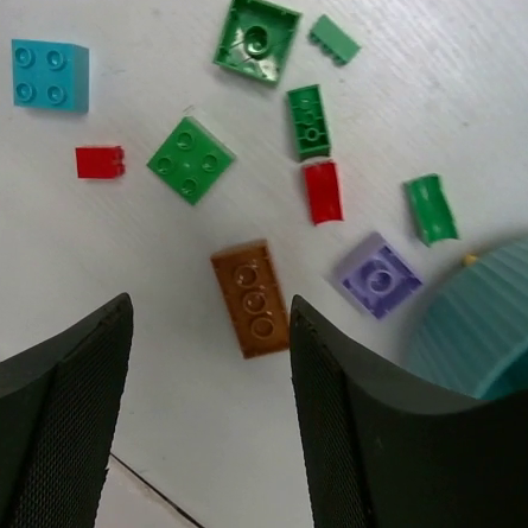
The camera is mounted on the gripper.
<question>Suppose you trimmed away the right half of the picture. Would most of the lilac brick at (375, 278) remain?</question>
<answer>no</answer>
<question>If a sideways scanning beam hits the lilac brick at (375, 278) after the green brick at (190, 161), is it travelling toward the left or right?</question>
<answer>right</answer>
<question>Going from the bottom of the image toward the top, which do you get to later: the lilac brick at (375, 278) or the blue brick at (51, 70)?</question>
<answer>the blue brick</answer>
